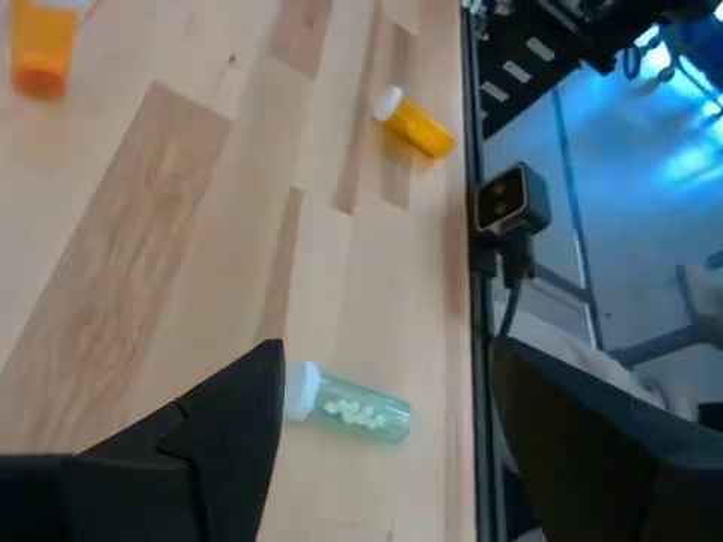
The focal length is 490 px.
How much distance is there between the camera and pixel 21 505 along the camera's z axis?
0.116ft

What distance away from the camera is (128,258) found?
21.6 cm

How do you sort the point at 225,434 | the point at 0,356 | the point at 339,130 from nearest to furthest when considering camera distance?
the point at 225,434, the point at 0,356, the point at 339,130

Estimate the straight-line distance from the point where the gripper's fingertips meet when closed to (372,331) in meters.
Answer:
0.171

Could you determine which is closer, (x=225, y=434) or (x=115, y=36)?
(x=225, y=434)

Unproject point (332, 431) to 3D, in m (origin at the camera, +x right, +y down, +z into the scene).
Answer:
(-0.015, 0.079, 0.238)

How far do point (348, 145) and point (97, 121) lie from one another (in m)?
0.162

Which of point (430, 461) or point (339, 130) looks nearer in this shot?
point (430, 461)

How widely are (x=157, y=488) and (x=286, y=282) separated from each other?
0.213 metres

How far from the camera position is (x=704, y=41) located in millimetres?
3185

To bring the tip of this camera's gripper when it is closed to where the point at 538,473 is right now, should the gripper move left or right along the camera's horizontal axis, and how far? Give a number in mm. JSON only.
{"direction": "right", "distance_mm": 25}

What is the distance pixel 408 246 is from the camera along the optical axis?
331 millimetres

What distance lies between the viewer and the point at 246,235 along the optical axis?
0.259 meters

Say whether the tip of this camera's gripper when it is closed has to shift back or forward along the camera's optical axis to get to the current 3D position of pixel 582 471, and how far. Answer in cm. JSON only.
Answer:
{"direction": "back", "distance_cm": 3.6}

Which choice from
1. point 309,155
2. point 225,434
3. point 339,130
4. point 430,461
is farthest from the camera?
point 339,130

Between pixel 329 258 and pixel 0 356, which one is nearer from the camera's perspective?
pixel 0 356

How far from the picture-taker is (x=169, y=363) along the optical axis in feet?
0.678

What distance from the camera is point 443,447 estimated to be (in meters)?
0.272

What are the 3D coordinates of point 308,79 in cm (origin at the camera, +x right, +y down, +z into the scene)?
(-3.9, -13.8, 35.0)

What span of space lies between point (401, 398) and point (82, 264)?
0.173 m

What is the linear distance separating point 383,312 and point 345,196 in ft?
0.265

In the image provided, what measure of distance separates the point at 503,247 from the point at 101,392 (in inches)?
10.38

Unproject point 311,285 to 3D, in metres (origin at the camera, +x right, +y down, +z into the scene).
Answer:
(-0.028, 0.008, 0.269)

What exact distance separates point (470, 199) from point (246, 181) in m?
0.195

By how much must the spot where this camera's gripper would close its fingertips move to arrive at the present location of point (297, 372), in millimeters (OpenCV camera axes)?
(-35, 27, 114)

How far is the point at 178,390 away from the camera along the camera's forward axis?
204 millimetres

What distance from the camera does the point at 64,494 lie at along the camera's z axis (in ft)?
0.117
